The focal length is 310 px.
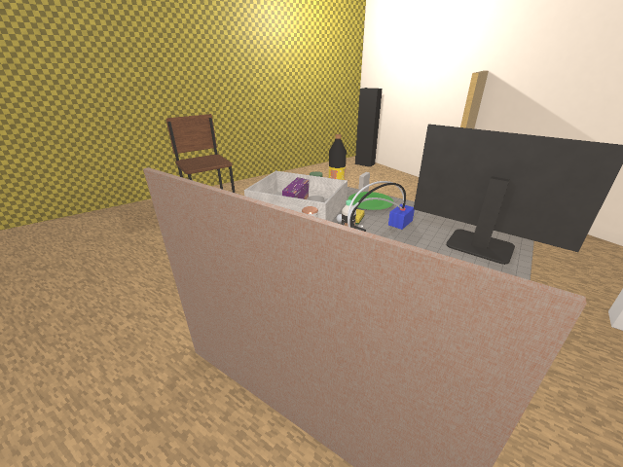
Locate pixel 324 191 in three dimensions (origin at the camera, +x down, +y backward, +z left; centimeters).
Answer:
(-21.7, -157.8, -6.7)

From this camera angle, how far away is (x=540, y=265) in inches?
87.80

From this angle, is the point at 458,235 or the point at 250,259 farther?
the point at 458,235

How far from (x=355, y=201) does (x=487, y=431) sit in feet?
3.504

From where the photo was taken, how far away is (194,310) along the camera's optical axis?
137.1 cm

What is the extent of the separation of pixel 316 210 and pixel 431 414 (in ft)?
2.471

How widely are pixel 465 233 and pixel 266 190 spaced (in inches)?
37.31

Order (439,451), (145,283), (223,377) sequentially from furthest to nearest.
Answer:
(145,283), (223,377), (439,451)

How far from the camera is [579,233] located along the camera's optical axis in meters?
0.987

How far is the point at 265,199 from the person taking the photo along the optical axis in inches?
54.53

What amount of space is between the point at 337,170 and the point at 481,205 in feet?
2.284

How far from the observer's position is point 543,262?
2.262 meters

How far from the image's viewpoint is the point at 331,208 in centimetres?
135.4

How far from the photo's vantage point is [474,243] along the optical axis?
46.40 inches

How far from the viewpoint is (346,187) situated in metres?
1.506

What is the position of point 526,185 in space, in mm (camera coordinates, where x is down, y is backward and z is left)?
(-160, -1024, -714)

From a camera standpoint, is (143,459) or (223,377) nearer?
(143,459)
